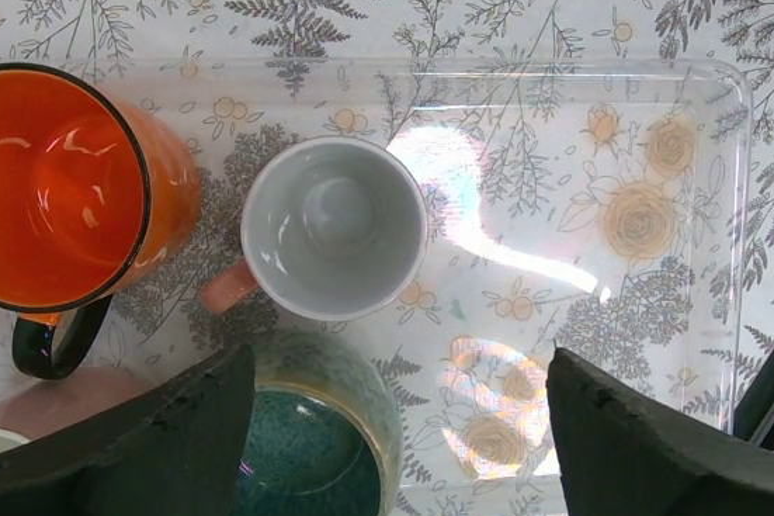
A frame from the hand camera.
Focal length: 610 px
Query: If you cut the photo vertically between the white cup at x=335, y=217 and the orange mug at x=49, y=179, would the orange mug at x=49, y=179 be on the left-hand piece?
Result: yes
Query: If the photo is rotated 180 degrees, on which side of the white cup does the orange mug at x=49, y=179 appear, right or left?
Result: right
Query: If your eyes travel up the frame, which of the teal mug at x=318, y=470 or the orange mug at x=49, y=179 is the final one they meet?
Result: the orange mug
